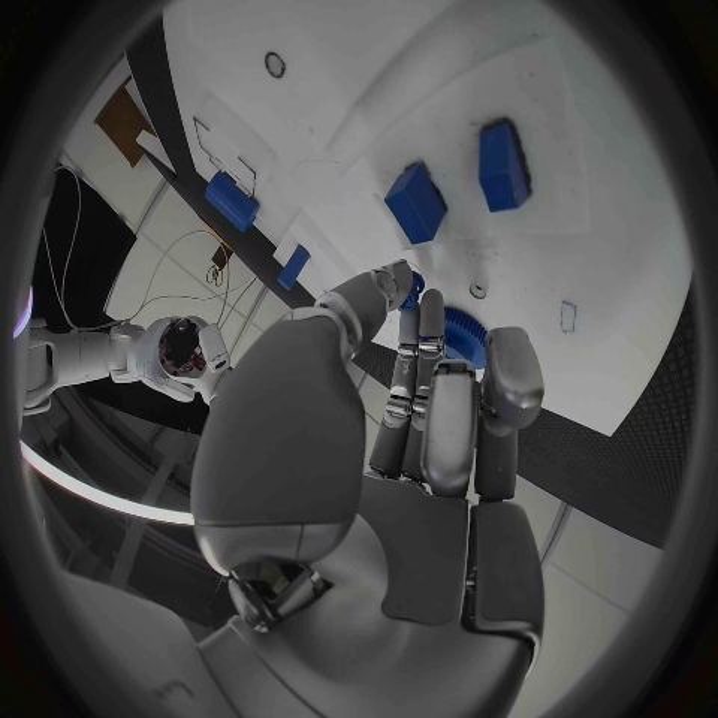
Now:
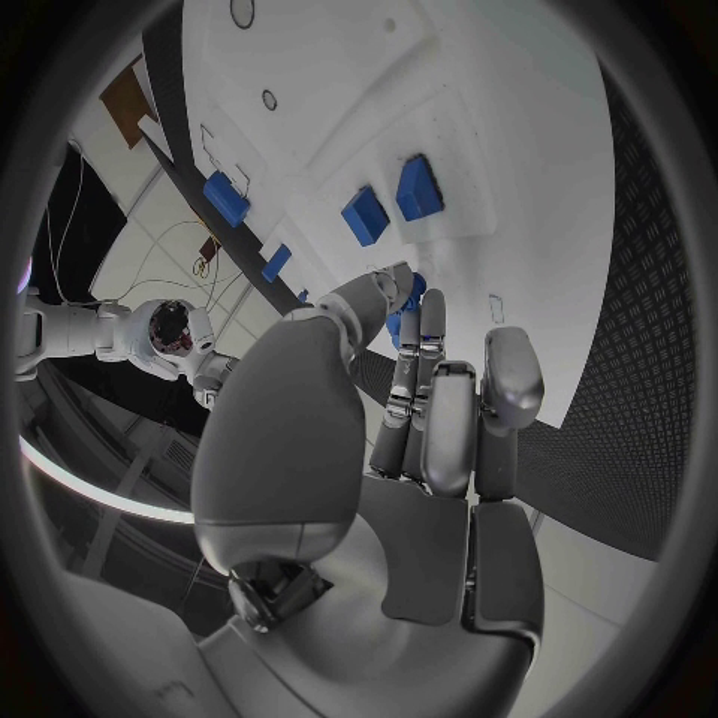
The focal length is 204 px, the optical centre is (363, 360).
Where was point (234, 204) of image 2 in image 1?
[241, 206]
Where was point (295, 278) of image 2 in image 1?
[316, 283]
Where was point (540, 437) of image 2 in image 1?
[587, 442]
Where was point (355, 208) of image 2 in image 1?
[407, 193]
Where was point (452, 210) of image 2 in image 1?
[540, 199]
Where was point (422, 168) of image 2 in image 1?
[509, 138]
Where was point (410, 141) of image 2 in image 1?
[486, 101]
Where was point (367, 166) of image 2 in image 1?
[416, 138]
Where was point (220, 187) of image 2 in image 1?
[224, 189]
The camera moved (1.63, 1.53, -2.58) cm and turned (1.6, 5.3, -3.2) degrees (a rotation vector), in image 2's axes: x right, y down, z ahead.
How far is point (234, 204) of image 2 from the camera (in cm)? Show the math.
In image 1: (241, 206)
Lens distortion: too large to triangulate
Depth by eye ≈ 18.3 cm
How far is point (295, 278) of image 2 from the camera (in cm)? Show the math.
In image 1: (316, 283)
Lens distortion: too large to triangulate
Depth by eye ≈ 26.8 cm
